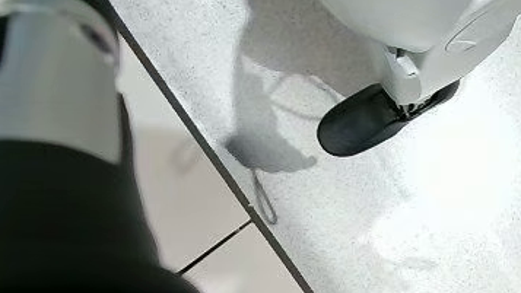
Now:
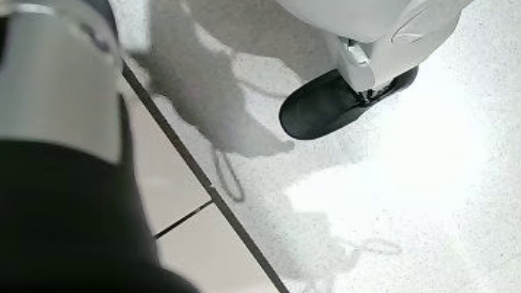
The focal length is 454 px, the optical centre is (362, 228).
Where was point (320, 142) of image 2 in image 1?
[358, 158]
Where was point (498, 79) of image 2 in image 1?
out of view
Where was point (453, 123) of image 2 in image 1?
[496, 135]
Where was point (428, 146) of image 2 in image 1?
[469, 160]
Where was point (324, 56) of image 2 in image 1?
[364, 71]
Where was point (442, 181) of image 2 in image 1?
[485, 196]
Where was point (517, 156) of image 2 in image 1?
out of view
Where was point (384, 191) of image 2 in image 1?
[424, 207]
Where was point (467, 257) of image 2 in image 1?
[513, 275]
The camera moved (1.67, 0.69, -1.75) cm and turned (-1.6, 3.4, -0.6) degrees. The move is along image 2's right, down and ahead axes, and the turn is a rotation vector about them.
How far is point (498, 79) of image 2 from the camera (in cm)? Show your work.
Same point in image 1: out of view, so can't triangulate
Depth ≈ 60.3 cm
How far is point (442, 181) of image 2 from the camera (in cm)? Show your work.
Same point in image 1: (485, 196)
Lens distortion: small
Without the rotation = (485, 196) rotated by (1.6, -3.4, 0.6) degrees = (457, 185)
Shift in x = 457 − 442 = 15 px
Pixels from centre = 457 − 362 = 95 px
Depth = (focal length × move right − pixels from centre × move ahead) / shift = (454 × 1.67 − 95 × (-1.75)) / 15 = (758.18 − (-166.25)) / 15 = 924.43 / 15 = 61.6 cm
